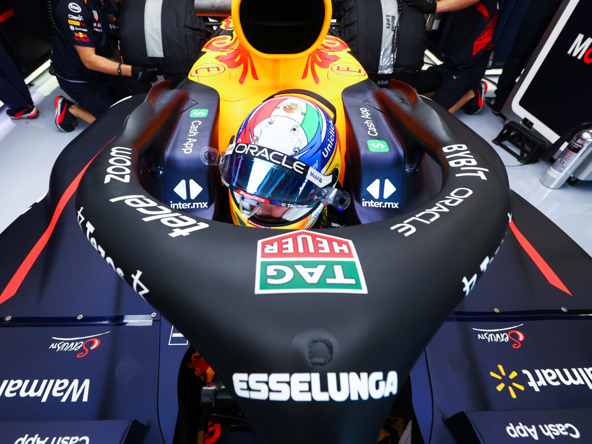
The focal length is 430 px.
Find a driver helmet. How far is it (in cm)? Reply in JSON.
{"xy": [283, 166], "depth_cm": 82.3}
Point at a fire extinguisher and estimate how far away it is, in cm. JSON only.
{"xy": [575, 152], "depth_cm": 180.7}
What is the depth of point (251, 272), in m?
0.509
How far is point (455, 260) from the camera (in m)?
0.538
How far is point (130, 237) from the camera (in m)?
0.550
